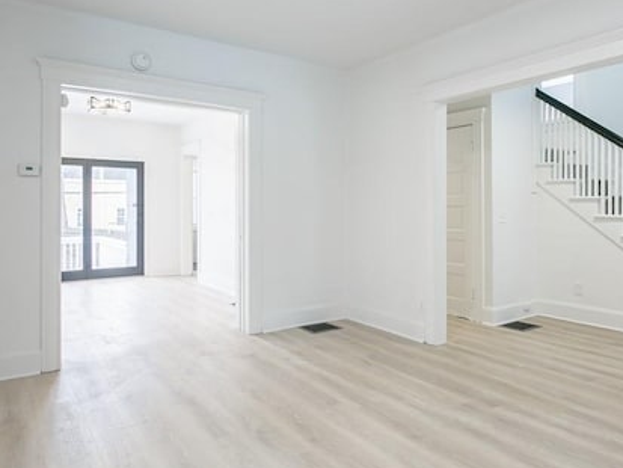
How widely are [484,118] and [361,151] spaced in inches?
54.5

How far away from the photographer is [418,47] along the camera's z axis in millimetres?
4288

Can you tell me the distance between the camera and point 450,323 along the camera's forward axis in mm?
5049

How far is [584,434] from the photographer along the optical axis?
2539 mm

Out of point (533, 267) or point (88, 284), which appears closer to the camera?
point (533, 267)

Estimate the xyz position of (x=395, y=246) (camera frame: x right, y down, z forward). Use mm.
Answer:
(847, 122, 4673)

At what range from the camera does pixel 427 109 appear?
13.9 ft

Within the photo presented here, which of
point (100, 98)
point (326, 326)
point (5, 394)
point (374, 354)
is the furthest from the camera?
point (100, 98)

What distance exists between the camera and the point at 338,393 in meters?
3.19

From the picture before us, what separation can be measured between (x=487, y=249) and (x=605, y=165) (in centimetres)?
159

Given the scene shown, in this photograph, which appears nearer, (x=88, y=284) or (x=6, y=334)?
(x=6, y=334)

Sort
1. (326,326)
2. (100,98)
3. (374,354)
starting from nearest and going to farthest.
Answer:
(374,354), (326,326), (100,98)

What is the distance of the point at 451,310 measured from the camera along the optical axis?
5.50 metres

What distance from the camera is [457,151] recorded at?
5.35 metres

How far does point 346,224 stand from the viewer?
17.3ft

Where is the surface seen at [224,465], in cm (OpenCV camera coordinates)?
(-41, 109, 233)

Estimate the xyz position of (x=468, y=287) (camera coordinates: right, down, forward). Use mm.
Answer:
(1766, 594, 5256)

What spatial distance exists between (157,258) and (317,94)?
5044 mm

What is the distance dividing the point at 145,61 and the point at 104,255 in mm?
5370

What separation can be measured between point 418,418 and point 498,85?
2515mm

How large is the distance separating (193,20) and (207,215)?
4216 millimetres

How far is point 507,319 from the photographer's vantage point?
5.08 meters
